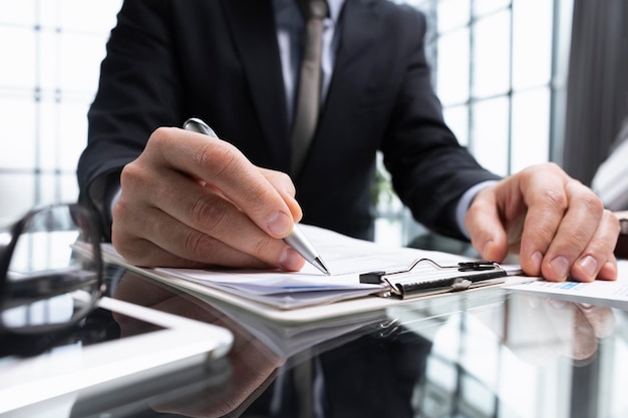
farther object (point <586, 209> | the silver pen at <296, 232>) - point <586, 209>
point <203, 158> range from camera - 35.1 centimeters
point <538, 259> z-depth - 40.0 centimeters
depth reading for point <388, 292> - 32.0 centimeters
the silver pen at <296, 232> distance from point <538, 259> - 15.9 centimeters
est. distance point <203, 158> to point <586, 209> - 25.2 centimeters
